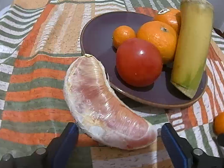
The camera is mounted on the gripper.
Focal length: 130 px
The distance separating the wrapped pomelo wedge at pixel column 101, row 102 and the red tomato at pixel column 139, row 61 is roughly 1.9 inches.
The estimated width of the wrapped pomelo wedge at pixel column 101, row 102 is 1.7 inches.
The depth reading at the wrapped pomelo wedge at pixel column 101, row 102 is 4.5 inches.
